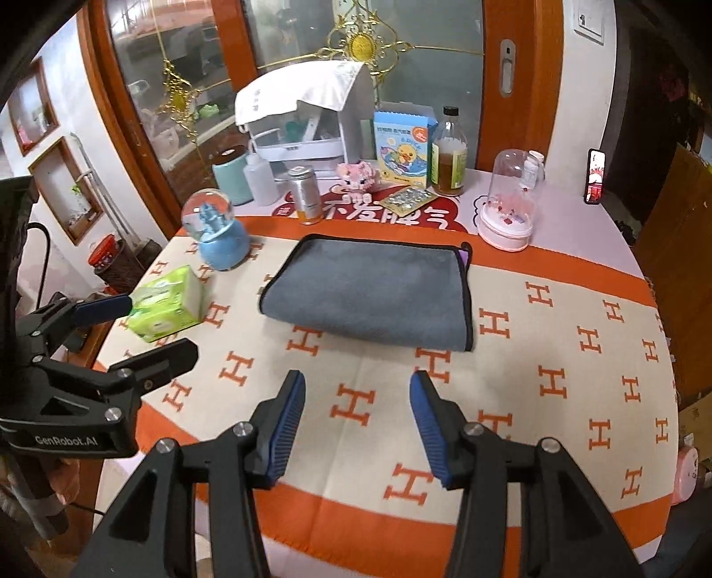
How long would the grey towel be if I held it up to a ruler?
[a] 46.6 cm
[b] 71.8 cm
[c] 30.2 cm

c

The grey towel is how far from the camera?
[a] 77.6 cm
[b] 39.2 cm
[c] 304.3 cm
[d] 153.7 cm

b

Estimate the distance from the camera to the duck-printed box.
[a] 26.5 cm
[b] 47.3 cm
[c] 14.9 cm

b

